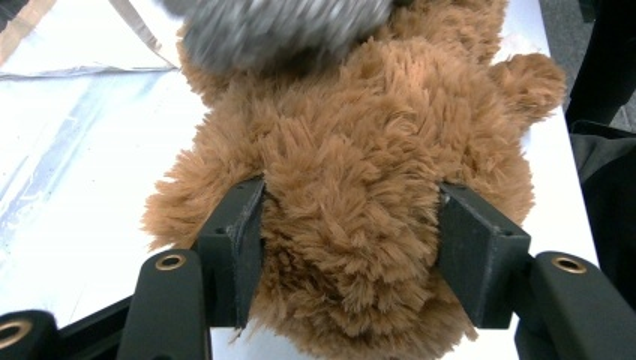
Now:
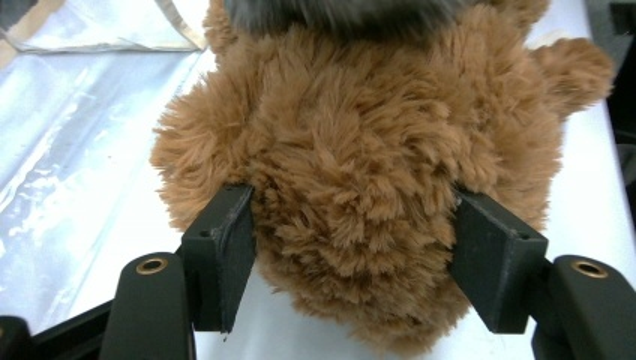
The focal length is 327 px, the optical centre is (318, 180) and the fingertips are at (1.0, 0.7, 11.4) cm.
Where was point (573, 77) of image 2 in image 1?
[531, 95]
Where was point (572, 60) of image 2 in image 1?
[528, 78]
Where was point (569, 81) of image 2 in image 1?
[527, 99]
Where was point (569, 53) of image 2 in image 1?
[525, 71]
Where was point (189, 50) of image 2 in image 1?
[166, 69]
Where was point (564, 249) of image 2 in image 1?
[542, 247]
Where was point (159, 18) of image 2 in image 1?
[134, 40]
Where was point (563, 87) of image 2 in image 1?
[522, 105]
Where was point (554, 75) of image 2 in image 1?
[514, 95]
